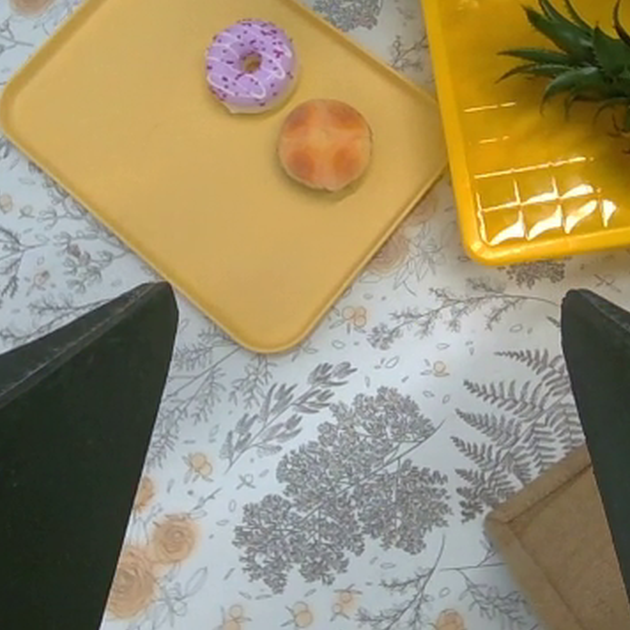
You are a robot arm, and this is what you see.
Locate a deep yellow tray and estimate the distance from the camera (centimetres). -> 528,223, 48.7 cm
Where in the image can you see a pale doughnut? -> 324,147
